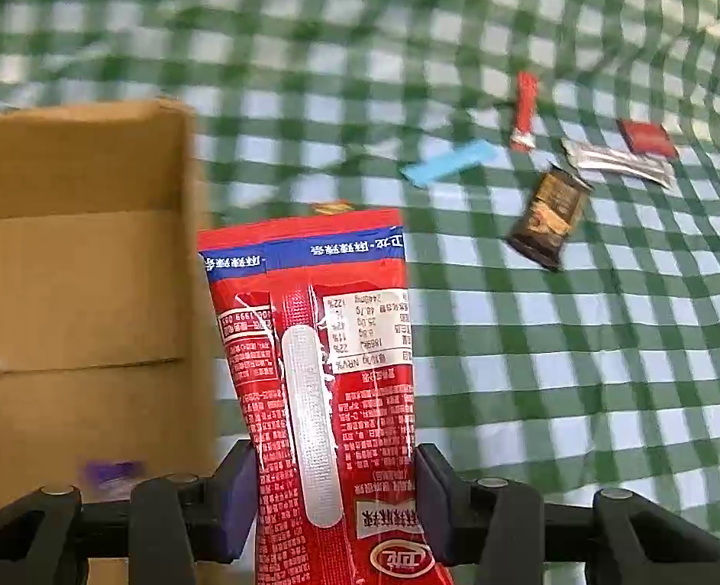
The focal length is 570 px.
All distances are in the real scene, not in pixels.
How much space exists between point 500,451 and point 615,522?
308 mm

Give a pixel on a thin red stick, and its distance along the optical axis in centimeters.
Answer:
[523,109], 56.0 centimeters

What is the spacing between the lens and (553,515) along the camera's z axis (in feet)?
0.306

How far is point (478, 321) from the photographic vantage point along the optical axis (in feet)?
1.426

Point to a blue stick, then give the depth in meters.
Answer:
(448,163), 0.517 meters

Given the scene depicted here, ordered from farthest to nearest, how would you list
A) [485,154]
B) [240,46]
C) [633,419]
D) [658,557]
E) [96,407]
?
[485,154] > [240,46] > [633,419] > [96,407] > [658,557]

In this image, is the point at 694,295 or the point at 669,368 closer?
the point at 669,368

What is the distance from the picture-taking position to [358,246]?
160mm

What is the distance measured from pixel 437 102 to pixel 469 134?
0.149 ft

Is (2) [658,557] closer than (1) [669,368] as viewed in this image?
Yes

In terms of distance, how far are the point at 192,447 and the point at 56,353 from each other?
111 mm

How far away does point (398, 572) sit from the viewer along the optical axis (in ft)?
0.454

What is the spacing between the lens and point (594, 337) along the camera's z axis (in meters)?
0.448

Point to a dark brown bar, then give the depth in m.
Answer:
[547, 209], 0.497 m

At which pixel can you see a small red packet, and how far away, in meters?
(647,137), 0.610 meters

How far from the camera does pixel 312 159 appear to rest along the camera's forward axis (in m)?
0.488

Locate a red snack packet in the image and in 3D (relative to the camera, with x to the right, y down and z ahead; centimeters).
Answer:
(330, 387), at (-0.8, 2.5, 15.0)

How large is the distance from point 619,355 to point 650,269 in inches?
4.59

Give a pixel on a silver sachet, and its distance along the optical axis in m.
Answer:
(619, 163), 0.571 m

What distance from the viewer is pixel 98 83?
459 millimetres

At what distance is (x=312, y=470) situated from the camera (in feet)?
0.476

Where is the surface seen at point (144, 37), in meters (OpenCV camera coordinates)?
(-0.195, -0.237, 0.458)

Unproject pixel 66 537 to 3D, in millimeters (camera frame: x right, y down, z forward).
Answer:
(-45, 38, 73)
